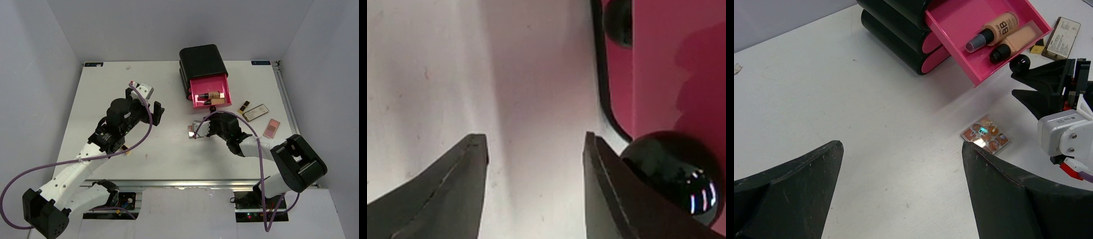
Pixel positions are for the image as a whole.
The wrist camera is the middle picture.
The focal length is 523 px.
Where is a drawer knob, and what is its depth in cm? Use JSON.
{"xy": [673, 175], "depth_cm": 13.3}
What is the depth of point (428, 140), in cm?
21.4
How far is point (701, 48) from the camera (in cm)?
13.6
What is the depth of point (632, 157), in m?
0.140
